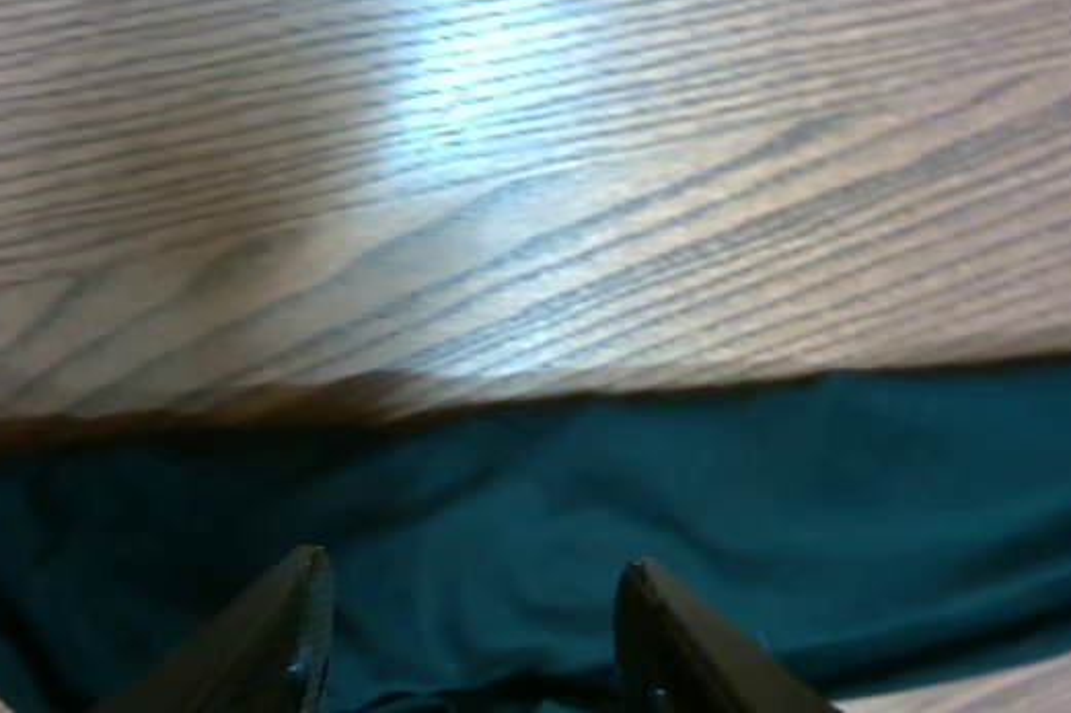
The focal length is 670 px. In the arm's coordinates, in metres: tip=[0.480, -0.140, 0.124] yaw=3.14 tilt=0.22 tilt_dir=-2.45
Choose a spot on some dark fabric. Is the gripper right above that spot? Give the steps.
Dark fabric: pixel (884, 510)
Where the gripper would land: (408, 326)
Gap right in the image ≈ 0.179 m
Gap up in the image ≈ -0.077 m
Image right, in the arm's axes = (cos(yaw), sin(yaw)) = (cos(3.14), sin(3.14)) = (-1.000, 0.002)
Image up, in the arm's axes = (-sin(yaw), cos(yaw)) = (-0.002, -1.000)
Move = gap right · image right + gap up · image up = 0.179 · (-1.000, 0.002) + (-0.077) · (-0.002, -1.000) = (-0.179, 0.077) m
Goal = tip + move = (0.480, -0.140) + (-0.179, 0.077) = (0.301, -0.063) m
Distance to move = √((-0.179)² + 0.077²) = 0.195 m
Lined up (within 0.02 m)? 0.195 ≥ 0.02, so no
